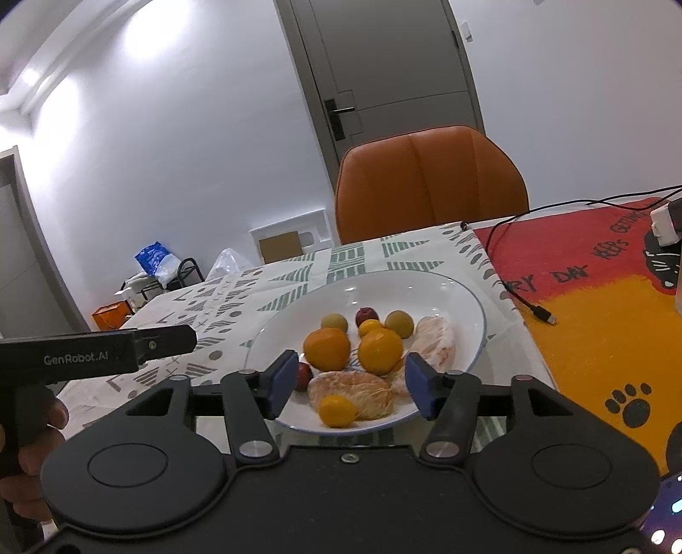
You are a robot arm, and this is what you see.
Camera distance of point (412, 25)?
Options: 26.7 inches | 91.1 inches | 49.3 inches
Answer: 49.3 inches
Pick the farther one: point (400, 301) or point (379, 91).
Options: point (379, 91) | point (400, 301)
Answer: point (379, 91)
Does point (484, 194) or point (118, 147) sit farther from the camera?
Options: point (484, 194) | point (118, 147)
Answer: point (118, 147)
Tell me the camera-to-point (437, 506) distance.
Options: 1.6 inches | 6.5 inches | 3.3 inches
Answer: 1.6 inches
